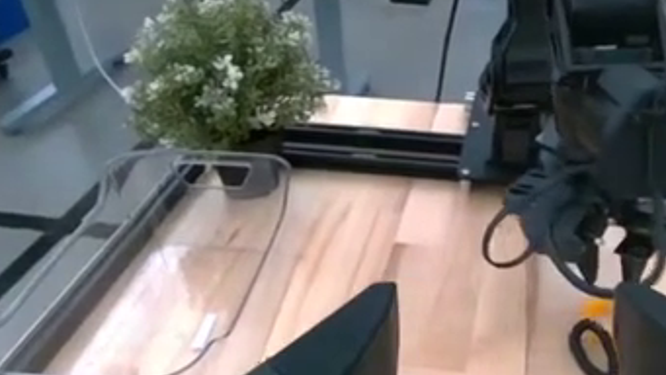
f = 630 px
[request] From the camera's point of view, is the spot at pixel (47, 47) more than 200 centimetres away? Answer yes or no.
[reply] Yes
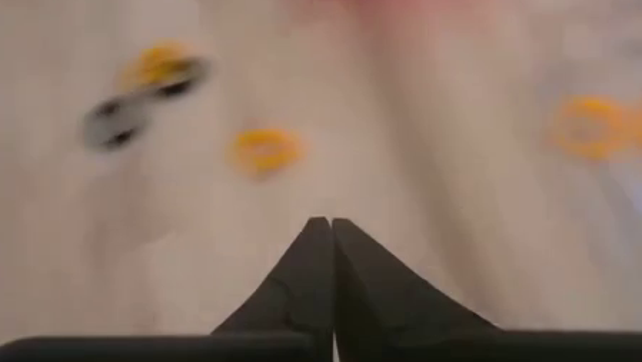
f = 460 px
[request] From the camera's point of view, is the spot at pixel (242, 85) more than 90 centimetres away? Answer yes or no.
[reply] No
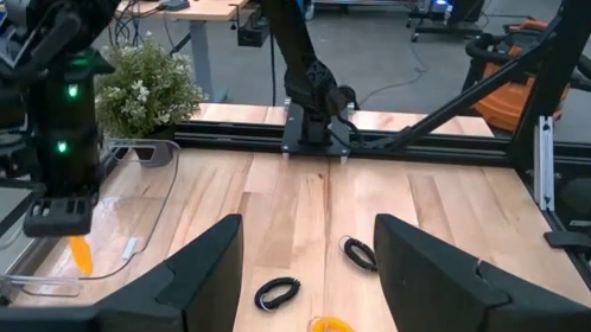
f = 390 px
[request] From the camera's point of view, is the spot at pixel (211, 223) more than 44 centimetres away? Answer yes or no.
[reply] Yes
